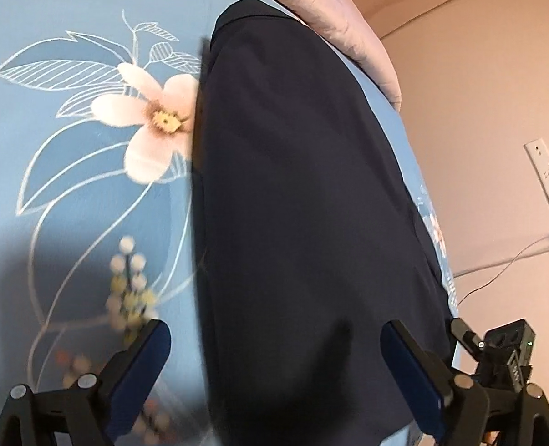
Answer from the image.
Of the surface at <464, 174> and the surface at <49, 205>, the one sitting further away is the surface at <464, 174>.
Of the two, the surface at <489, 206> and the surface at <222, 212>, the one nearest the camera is the surface at <222, 212>.
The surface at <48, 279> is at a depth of 78 mm.
